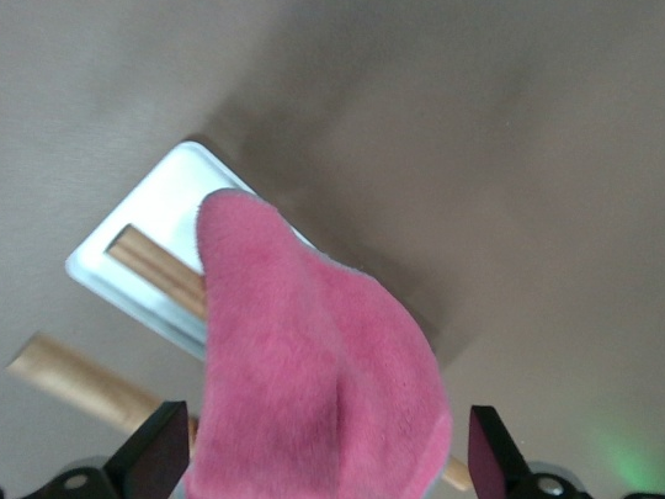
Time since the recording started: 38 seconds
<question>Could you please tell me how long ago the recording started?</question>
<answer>38 seconds</answer>
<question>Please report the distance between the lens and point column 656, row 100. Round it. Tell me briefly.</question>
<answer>Looks like 12 inches.</answer>
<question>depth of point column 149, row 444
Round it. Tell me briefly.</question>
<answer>The depth is 5 inches.</answer>
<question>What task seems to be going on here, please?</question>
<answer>Handling a pink cloth</answer>
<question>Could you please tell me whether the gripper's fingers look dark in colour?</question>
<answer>Yes, they look dark.</answer>
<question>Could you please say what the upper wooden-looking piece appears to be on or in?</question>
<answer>The white tray</answer>
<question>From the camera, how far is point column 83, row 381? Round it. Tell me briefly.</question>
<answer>7 inches or so.</answer>
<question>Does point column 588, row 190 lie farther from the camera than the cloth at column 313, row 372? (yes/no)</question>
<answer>Yes</answer>
